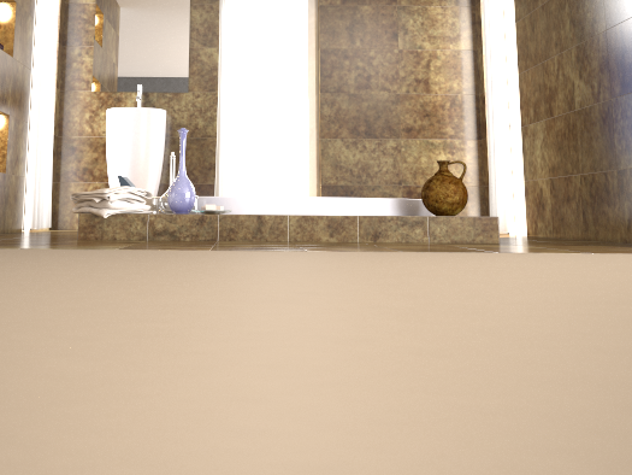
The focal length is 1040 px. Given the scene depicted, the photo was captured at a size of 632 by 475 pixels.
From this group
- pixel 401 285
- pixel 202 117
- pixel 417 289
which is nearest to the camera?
pixel 417 289

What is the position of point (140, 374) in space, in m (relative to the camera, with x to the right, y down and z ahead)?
(-0.14, 0.10, 0.85)

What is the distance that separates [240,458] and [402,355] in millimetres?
438

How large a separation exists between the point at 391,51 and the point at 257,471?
7.99 metres

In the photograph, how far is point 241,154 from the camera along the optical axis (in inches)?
324

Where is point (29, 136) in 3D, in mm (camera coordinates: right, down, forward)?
(-2195, -738, 7959)

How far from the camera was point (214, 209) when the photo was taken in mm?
5074

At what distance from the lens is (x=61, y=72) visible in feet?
26.8

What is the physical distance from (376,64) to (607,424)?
7.81m

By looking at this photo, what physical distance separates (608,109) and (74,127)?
434 cm

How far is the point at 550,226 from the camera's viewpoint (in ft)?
21.9

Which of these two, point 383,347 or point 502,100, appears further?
point 502,100

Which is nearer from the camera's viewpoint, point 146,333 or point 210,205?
point 146,333

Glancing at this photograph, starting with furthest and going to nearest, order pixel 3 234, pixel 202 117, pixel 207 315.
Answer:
pixel 202 117
pixel 3 234
pixel 207 315

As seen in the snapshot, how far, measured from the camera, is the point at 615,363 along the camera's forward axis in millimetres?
962

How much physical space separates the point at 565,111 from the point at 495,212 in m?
1.71

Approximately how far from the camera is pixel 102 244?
14.4 ft

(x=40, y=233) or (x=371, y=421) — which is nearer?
(x=371, y=421)

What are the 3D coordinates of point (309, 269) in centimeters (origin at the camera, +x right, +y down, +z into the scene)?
(-2, 7, 252)

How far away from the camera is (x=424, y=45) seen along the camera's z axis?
837 centimetres

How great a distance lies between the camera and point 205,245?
14.3ft

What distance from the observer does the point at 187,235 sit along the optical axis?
5076mm

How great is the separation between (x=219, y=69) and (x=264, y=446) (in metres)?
7.78
